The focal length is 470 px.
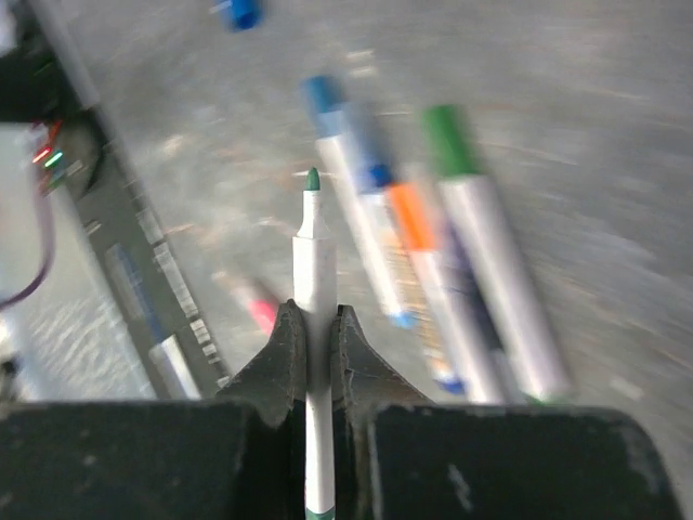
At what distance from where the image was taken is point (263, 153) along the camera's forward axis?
26.0 centimetres

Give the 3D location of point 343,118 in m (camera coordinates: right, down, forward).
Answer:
(-0.001, -0.062, 0.205)

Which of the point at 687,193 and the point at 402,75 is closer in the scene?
the point at 687,193

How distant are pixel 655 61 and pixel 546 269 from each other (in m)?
0.073

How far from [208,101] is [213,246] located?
0.092 meters

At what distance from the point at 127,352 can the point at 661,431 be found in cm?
40.6

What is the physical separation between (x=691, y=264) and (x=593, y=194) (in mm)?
35

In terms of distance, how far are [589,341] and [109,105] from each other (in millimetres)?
370

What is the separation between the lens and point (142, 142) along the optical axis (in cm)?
34.2

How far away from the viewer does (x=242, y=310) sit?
300mm

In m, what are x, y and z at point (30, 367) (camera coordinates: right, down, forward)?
(-0.453, 0.155, 0.648)

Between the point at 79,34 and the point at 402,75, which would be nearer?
the point at 402,75

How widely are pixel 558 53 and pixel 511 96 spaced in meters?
0.020

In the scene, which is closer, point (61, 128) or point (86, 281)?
point (61, 128)

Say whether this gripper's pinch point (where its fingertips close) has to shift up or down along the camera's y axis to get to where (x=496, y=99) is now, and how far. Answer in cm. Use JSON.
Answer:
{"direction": "up", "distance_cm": 7.7}

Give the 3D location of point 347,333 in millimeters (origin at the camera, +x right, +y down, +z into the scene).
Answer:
(0, 18, 114)

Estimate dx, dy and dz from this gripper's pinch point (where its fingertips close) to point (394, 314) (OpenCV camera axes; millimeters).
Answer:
(29, 7, 62)

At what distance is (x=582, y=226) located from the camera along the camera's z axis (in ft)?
0.540

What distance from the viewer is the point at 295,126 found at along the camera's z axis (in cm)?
24.1

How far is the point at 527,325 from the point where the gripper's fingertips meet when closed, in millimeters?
83

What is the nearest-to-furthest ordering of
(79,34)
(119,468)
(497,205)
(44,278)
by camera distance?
(119,468), (497,205), (79,34), (44,278)

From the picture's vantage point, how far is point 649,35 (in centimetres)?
14.3

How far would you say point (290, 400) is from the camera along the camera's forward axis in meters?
0.077

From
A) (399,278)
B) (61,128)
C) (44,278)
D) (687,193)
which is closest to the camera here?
(687,193)

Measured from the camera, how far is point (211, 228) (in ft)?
1.003

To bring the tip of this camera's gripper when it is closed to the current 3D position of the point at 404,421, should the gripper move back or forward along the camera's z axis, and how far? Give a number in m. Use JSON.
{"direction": "back", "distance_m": 0.116}

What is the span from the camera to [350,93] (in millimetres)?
215
